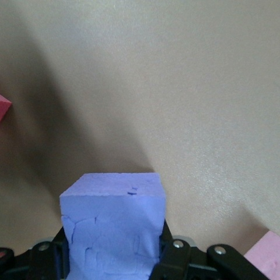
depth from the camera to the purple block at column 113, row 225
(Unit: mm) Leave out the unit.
120
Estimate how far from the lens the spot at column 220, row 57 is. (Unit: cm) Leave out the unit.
18.2
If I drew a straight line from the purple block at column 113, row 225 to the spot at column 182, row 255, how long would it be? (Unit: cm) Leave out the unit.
3.8
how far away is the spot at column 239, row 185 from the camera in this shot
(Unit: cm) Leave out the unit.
18.6
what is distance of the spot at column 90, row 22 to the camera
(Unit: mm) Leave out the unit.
181
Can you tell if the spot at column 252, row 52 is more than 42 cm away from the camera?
No.
